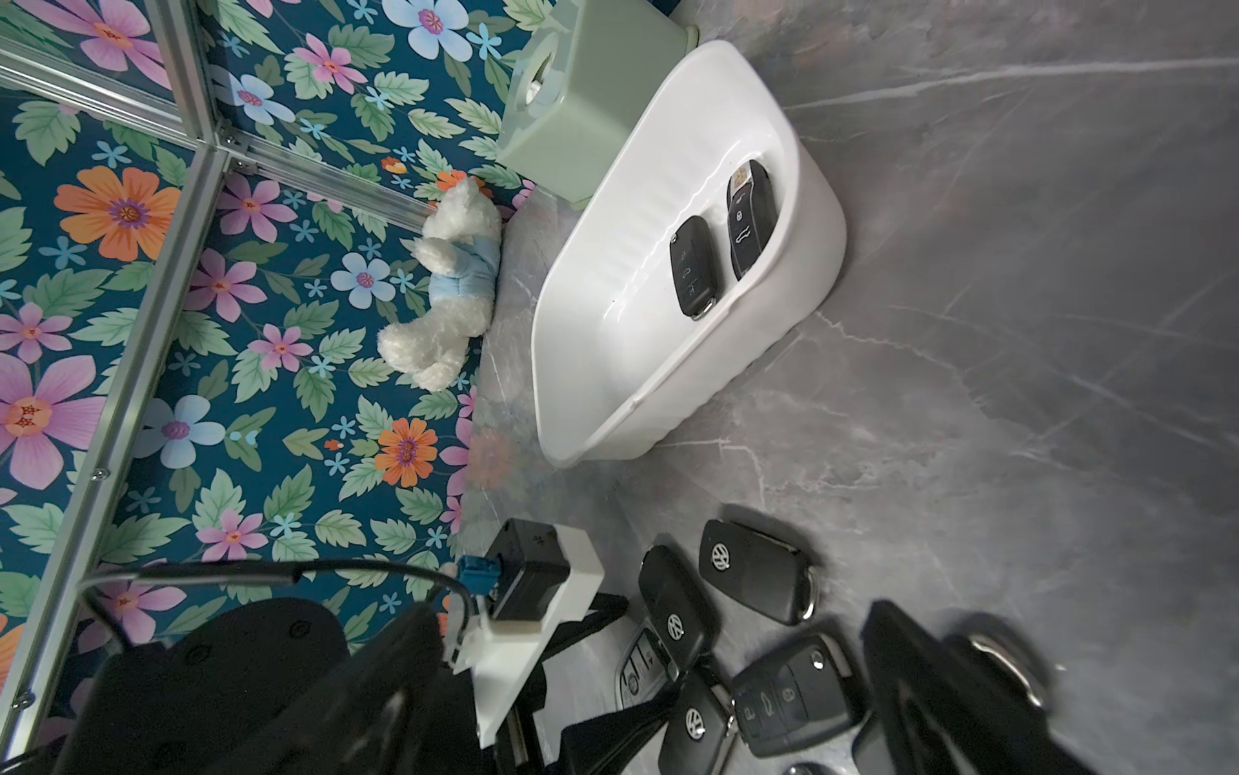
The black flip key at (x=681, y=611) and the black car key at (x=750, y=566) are 5.5 cm apart.
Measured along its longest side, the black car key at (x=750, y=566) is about 6.3 cm.
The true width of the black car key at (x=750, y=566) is 3.5 cm.
